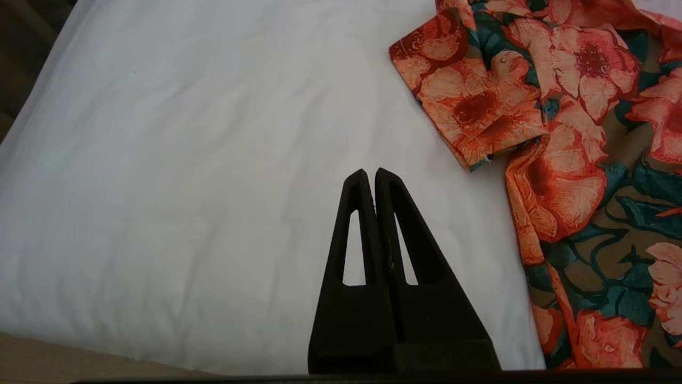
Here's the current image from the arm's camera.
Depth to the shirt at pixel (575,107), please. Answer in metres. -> 0.312
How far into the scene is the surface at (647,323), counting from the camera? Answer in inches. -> 10.0
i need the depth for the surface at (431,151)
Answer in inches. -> 12.2
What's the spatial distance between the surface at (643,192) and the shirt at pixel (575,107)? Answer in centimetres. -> 9.1
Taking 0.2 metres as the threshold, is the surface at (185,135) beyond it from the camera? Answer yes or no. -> Yes.
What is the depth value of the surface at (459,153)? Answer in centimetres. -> 30.2
